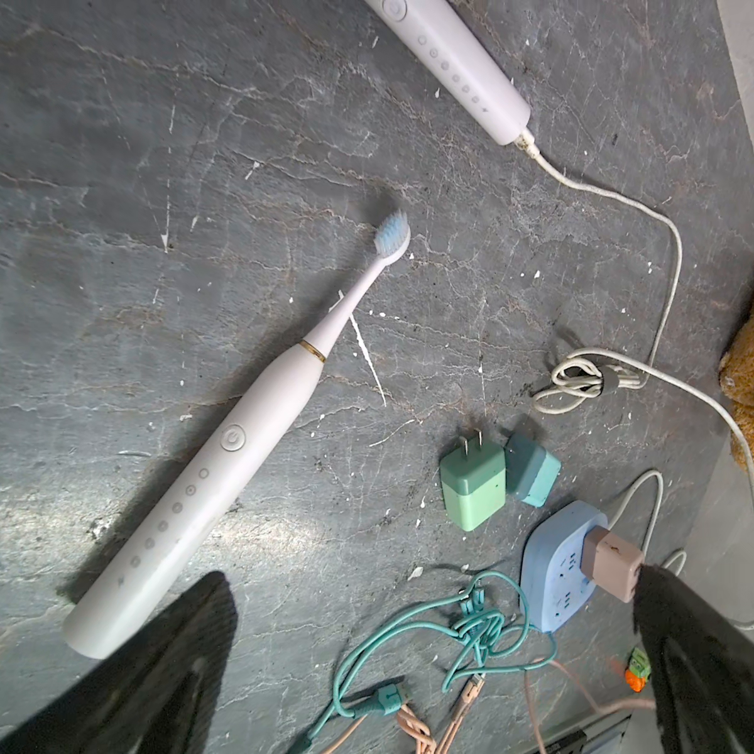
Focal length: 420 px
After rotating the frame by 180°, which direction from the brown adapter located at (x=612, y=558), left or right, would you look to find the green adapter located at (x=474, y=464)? right
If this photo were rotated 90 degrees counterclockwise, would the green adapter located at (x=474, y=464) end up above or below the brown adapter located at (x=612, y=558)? below
